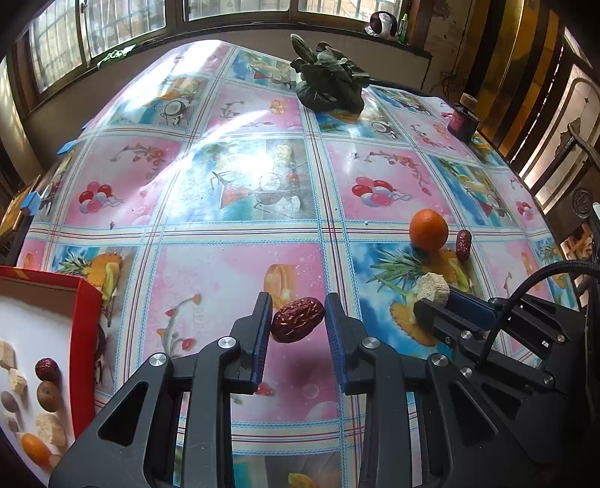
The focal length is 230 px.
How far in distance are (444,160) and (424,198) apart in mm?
124

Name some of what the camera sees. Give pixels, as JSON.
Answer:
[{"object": "red box", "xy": [88, 330]}]

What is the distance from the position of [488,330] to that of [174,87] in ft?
1.501

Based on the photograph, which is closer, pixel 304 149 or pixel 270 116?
pixel 304 149

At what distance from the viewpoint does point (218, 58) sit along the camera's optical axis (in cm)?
30.5

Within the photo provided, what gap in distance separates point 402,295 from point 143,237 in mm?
216

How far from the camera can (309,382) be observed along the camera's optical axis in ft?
0.396

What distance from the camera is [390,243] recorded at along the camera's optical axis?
0.181 m

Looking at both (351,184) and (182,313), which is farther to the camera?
(351,184)

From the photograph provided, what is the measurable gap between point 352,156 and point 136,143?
261 millimetres

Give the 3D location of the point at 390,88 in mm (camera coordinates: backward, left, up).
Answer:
(-445, -233, 391)

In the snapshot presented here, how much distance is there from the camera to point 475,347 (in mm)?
85

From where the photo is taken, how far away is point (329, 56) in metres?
0.281

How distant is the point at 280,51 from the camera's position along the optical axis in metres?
0.826

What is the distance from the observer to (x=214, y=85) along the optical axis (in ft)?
0.929

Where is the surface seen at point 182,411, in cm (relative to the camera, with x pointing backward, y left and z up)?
(-9.3, 6.5, -9.4)

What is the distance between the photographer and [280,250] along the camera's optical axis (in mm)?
170

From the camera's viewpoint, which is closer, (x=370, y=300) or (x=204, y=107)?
(x=370, y=300)
